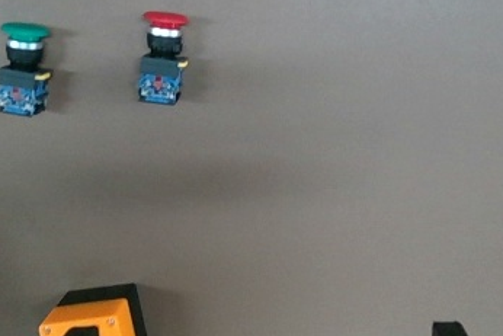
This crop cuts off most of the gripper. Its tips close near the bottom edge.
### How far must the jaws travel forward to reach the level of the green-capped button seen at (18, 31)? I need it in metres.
Roughly 0.326 metres

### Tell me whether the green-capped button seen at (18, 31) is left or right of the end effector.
Left

